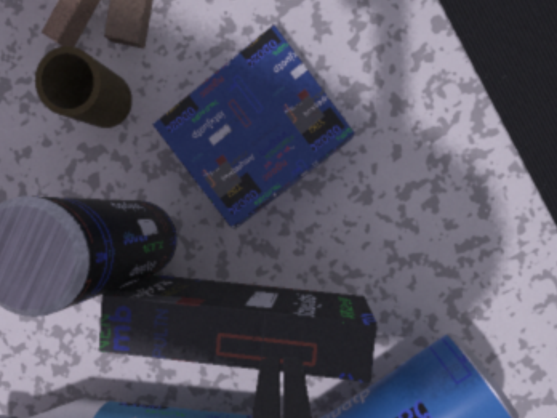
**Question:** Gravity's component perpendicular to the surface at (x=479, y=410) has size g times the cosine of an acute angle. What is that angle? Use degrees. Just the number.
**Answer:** 2

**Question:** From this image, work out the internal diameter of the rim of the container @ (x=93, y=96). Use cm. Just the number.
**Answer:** 3.2

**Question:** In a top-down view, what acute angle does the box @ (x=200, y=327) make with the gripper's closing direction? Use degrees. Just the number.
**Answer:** 5

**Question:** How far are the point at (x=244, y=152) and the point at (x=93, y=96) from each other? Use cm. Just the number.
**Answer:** 9.4

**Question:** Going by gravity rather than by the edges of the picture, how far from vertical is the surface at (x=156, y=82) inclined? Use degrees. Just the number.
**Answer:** 90

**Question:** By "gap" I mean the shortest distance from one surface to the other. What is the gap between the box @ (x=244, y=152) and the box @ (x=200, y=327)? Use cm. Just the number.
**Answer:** 3.9

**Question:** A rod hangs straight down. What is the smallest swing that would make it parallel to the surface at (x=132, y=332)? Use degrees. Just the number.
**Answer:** 90

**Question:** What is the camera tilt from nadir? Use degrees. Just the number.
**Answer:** 5

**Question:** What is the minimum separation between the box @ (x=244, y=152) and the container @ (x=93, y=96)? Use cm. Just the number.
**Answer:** 2.8

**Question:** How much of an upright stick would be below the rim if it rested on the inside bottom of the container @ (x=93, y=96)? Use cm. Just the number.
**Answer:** 4.6

